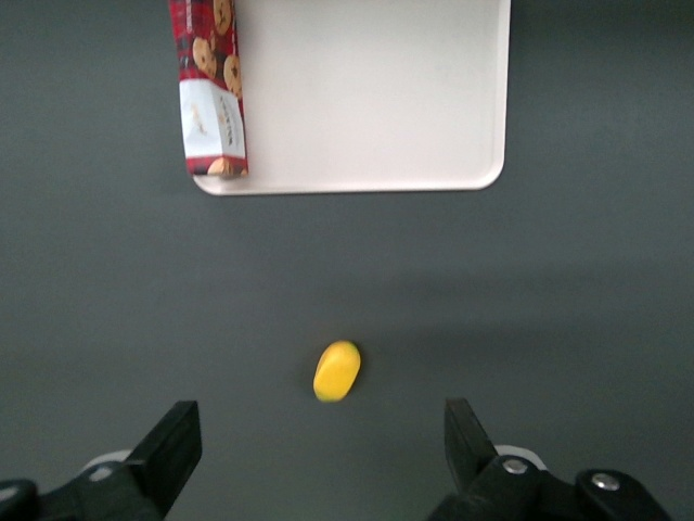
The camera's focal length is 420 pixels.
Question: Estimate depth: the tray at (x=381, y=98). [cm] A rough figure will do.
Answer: 49

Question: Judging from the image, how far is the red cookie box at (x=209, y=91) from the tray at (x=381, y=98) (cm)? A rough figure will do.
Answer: 19

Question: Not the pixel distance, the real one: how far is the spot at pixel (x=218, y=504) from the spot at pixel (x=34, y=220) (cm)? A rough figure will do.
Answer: 45

